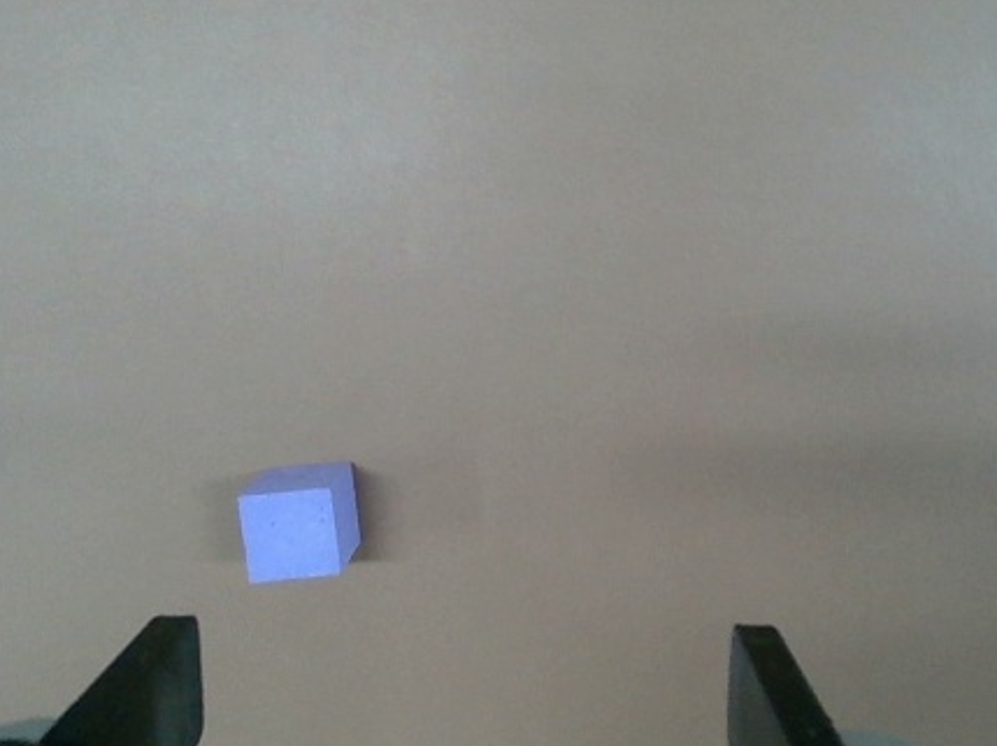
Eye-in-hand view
Q1. Give me the depth of the purple cube seen at x=300, y=528. (Unit: m) Leave out the unit.
A1. 0.571

Q2. How much jaw opening does the purple cube seen at x=300, y=528 require? (Unit: m) Leave out the unit.
A2. 0.073

